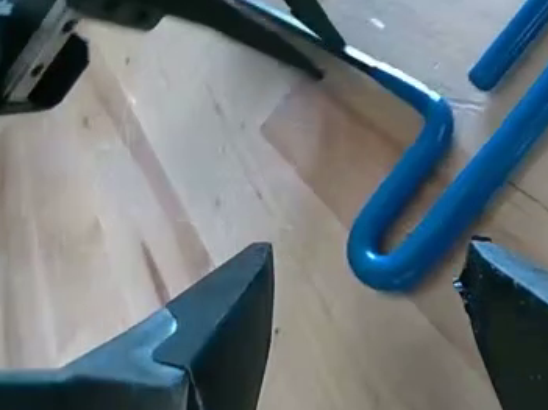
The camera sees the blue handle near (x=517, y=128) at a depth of 9.6 centimetres.
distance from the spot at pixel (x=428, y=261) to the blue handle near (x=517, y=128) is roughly 3.2 centimetres
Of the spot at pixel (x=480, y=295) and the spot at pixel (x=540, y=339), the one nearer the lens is the spot at pixel (x=540, y=339).
